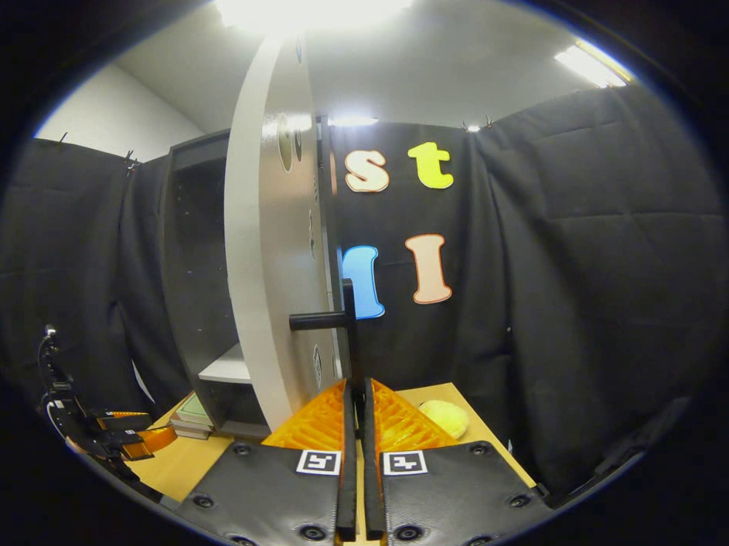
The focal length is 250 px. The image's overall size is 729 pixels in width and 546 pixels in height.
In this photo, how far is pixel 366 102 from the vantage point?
972 millimetres

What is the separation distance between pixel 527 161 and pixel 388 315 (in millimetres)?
949

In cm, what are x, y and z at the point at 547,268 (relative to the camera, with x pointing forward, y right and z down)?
(73.6, 68.2, -2.6)

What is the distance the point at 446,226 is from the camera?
1.016 m

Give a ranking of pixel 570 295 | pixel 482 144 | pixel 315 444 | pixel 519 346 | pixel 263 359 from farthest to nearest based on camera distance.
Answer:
pixel 482 144 > pixel 519 346 > pixel 570 295 > pixel 263 359 > pixel 315 444

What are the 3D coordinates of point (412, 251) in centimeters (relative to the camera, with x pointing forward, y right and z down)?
(99.0, 19.6, -10.1)

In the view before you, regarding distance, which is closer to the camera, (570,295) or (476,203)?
(570,295)

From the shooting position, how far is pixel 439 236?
3.312 ft

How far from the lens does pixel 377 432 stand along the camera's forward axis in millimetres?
77

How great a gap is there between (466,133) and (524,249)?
2.612 ft

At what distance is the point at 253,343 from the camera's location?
3.66 inches

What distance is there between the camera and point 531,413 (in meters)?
0.679

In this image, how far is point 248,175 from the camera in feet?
0.289

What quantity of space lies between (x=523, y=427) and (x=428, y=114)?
5.894ft

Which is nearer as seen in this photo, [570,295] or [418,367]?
[570,295]

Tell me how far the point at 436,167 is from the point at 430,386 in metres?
1.110

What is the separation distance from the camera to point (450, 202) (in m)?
1.028

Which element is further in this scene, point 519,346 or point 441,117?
point 441,117

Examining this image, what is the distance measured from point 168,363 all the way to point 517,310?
1418mm

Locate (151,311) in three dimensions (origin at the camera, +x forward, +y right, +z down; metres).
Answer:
(0.676, -0.816, 0.160)

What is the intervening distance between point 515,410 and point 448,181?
47.77 inches

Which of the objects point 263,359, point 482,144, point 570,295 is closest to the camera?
point 263,359

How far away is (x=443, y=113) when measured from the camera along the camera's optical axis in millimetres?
1018
